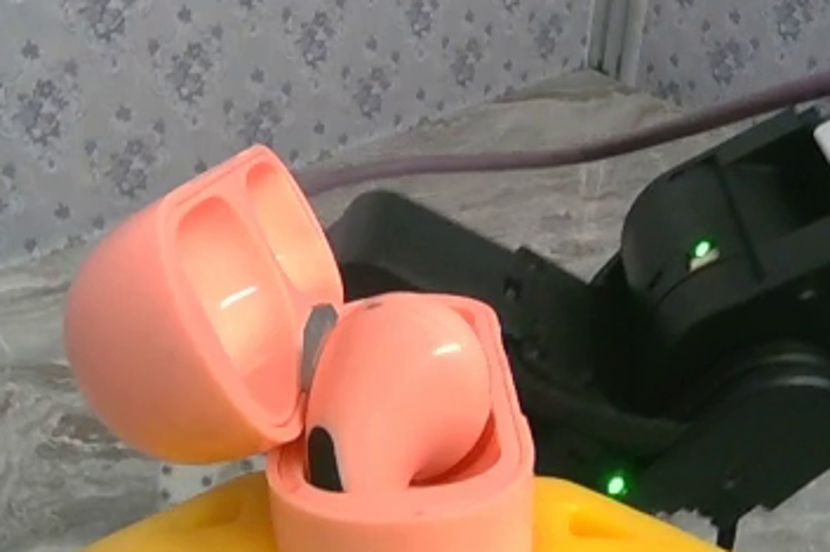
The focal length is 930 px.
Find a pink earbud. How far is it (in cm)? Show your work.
Position in the image: (398, 398)
Endpoints: (311, 393), (487, 393)
Size in pixels = 487 - 311 = 176 px
Actual size ~ 1.4 cm
Distance from the camera = focal length * actual size / size in pixels = 930 * 1.4 / 176 = 7.4 cm
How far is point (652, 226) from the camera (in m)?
0.252
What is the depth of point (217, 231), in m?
0.081
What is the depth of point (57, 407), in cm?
53.9
